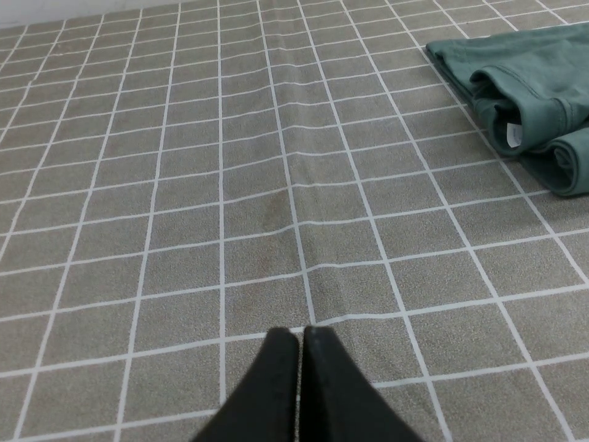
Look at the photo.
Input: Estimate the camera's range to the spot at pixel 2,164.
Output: 43.1 centimeters
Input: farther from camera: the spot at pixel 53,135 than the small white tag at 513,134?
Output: yes
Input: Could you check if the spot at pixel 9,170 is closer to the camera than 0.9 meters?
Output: yes
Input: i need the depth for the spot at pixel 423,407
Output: 23.8 centimeters
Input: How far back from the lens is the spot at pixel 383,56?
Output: 51.4 centimeters
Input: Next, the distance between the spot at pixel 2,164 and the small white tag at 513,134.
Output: 37.3 centimeters
